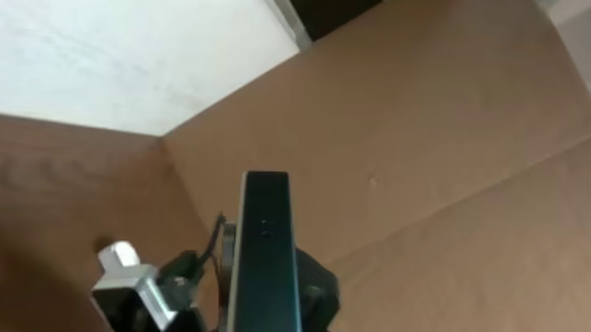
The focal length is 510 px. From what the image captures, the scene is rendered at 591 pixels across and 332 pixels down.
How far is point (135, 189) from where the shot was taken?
89.1 cm

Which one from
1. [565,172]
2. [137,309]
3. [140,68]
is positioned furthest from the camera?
[565,172]

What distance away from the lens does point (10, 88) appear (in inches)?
23.22

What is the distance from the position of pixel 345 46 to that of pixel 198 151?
37.5 cm

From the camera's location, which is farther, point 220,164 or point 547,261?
point 220,164

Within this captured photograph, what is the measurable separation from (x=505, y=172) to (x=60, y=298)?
78.3cm

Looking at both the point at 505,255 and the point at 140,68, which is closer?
the point at 140,68

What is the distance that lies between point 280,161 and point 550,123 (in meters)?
0.500

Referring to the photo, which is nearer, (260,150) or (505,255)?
(505,255)

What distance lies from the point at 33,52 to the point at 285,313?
56.9cm

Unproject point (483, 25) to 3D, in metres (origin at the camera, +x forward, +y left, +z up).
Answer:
(0.980, -0.337, 0.251)

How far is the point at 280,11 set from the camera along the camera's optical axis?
2.670ft

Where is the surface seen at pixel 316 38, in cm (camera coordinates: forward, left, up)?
(107.4, -4.0, 25.7)

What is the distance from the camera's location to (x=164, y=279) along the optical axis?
0.310 meters

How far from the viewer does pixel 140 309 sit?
301mm

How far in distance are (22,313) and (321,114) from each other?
691 mm

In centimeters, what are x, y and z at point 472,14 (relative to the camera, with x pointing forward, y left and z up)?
(98.5, -31.9, 27.3)

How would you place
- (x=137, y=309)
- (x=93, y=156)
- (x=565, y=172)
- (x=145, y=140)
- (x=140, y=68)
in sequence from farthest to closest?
(x=145, y=140)
(x=565, y=172)
(x=93, y=156)
(x=140, y=68)
(x=137, y=309)

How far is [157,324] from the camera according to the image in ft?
0.992

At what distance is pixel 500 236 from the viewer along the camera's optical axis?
970 mm

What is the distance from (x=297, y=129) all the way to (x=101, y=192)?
432 millimetres

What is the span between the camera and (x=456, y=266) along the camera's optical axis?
98.6 centimetres

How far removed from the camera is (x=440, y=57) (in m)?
0.996
